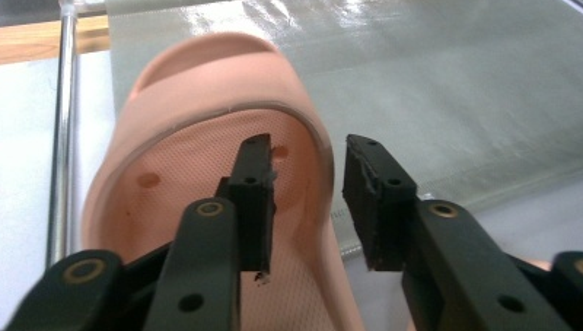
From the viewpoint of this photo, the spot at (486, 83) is 0.243 metres away.
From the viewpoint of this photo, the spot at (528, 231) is 0.178 metres away.
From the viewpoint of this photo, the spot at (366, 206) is 0.089 metres away.
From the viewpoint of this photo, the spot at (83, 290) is 0.052 metres away.
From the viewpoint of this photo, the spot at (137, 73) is 0.222 metres away.
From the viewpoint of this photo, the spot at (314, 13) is 0.277 metres away.
